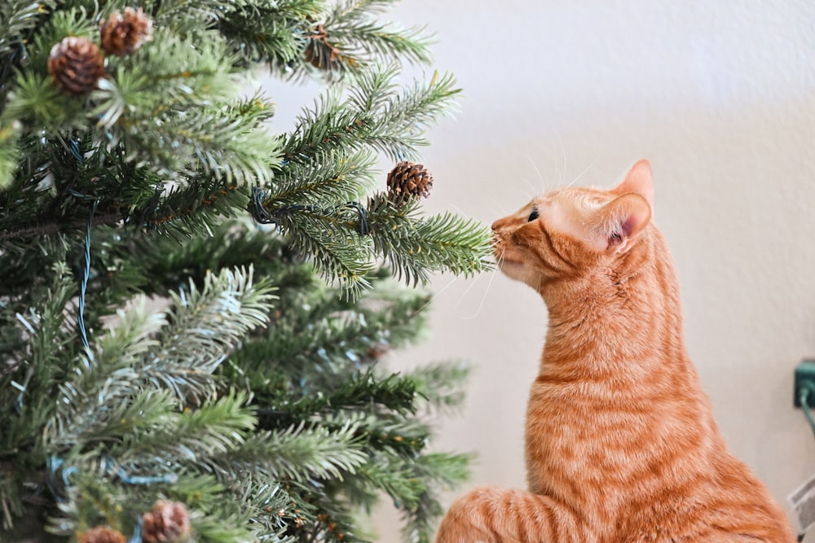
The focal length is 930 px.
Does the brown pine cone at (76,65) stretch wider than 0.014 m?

Yes.

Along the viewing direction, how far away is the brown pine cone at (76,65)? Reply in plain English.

I'd say 0.569 m.

